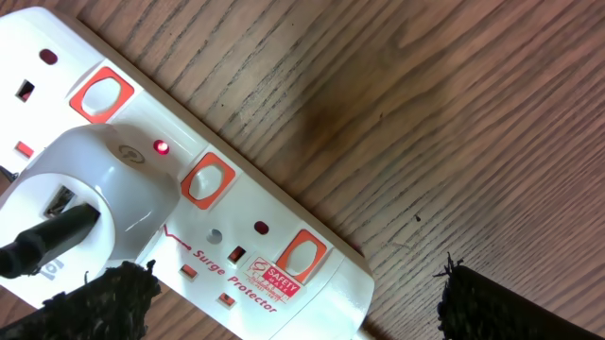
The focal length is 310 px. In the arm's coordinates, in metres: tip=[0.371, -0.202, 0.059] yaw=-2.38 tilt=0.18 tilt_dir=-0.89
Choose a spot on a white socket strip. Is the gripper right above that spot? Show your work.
White socket strip: at (252, 260)
Going straight down, the gripper lands at: (298, 218)
Gap right in the picture ≈ -0.020 m
Gap up in the picture ≈ -0.018 m
Picture right, in the arm's axes = (cos(yaw), sin(yaw)) = (cos(-2.38), sin(-2.38)) = (-0.724, -0.690)
Picture up, in the arm's axes = (-sin(yaw), cos(yaw)) = (0.690, -0.724)
Move = gap right × picture right + gap up × picture up = -0.020 × (-0.724, -0.690) + (-0.018) × (0.690, -0.724) = (0.002, 0.027) m
Goal = tip + move = (0.371, -0.202) + (0.002, 0.027) = (0.373, -0.175) m
Length of the move = √(0.002² + 0.027²) = 0.027 m
Lined up (within 0.02 m)? 0.027 ≥ 0.02, so no
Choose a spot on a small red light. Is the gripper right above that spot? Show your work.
Small red light: at (161, 145)
Going straight down, the gripper lands at: (298, 218)
Gap right in the picture ≈ -0.058 m
Gap up in the picture ≈ 0.035 m
Picture right, in the arm's axes = (cos(yaw), sin(yaw)) = (cos(-2.38), sin(-2.38)) = (-0.724, -0.690)
Picture up, in the arm's axes = (-sin(yaw), cos(yaw)) = (0.690, -0.724)
Move = gap right × picture right + gap up × picture up = -0.058 × (-0.724, -0.690) + 0.035 × (0.690, -0.724) = (0.066, 0.015) m
Goal = tip + move = (0.371, -0.202) + (0.066, 0.015) = (0.437, -0.187) m
Length of the move = √(0.066² + 0.015²) = 0.068 m
Lined up (within 0.02 m)? 0.068 ≥ 0.02, so no
